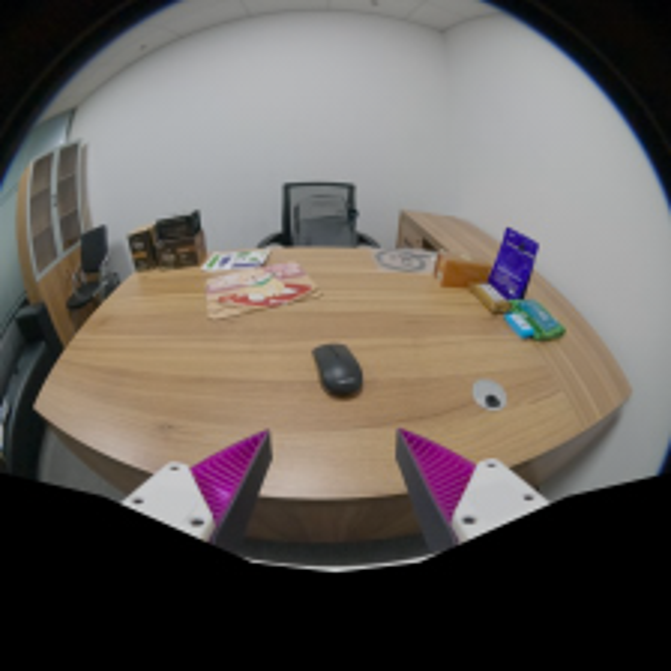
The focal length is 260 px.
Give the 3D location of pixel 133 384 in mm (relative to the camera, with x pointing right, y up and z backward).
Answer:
(-349, -87, -343)

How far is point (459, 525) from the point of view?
0.197 ft

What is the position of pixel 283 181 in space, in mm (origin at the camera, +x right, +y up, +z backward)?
(-378, 1097, -1623)

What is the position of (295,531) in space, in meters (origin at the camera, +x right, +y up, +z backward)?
(-0.093, -0.447, -0.462)

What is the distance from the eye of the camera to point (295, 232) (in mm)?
1331

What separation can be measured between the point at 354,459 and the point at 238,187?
1.956m

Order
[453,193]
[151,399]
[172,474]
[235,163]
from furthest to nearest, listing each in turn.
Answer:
[453,193], [235,163], [151,399], [172,474]

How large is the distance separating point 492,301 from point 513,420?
1.091 ft

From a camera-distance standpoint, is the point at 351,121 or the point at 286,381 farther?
the point at 351,121

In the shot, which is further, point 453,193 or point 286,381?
point 453,193

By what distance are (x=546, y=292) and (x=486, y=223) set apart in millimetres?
756

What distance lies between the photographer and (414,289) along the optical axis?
0.632 metres

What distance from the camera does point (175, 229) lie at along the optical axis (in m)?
0.631

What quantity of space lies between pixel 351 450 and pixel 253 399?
15.6 centimetres

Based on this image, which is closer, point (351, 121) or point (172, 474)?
point (172, 474)

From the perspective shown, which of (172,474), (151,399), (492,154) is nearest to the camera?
(172,474)

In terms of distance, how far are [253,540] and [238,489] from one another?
95.8 cm

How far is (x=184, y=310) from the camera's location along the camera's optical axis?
1.712 ft

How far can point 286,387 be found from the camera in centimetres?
37.4

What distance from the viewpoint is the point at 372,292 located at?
0.607m

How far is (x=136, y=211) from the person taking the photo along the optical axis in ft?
5.107

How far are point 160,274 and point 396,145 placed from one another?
1715 mm

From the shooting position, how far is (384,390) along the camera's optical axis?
37.9cm
